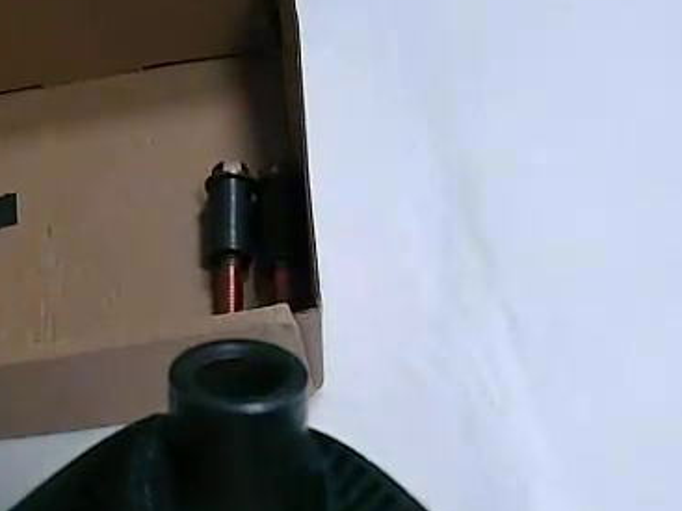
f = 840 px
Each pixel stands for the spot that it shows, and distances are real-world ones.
Question: Any idea how far the spot at (393, 331) is from the spot at (261, 64)? Don't use digits.
Answer: fifteen centimetres

Question: What is the depth value of the spot at (393, 331)? Don't use digits.
Answer: thirty-one centimetres

Question: depth from camera for the spot at (489, 56)
Don't use digits.
Answer: thirty-seven centimetres

Question: how far the spot at (664, 123) from the spot at (352, 311)
Don't use digits.
Answer: fourteen centimetres

Question: the spot at (261, 64) vs the spot at (352, 311), which is further away
Answer: the spot at (261, 64)

